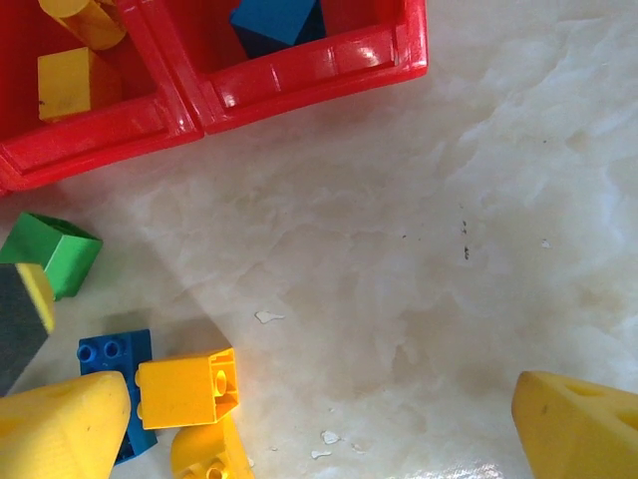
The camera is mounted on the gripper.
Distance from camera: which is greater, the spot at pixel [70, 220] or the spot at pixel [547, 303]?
spot at pixel [70, 220]

